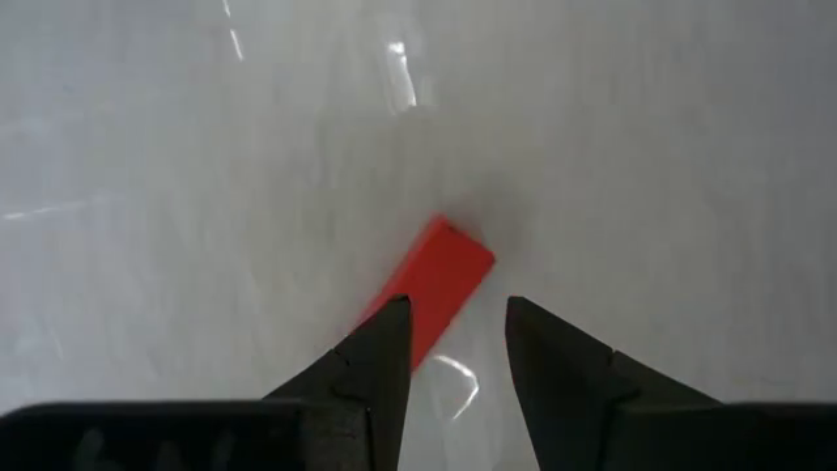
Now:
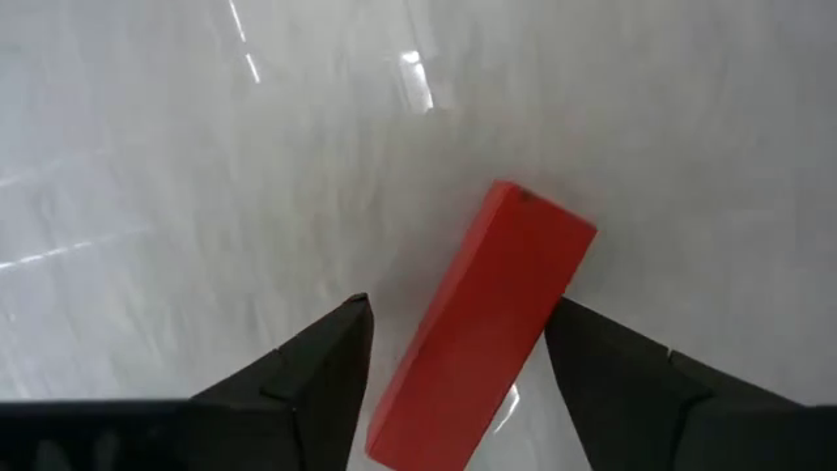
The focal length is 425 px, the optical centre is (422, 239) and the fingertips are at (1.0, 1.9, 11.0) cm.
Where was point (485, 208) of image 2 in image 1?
[423, 234]
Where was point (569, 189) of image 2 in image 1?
[473, 215]
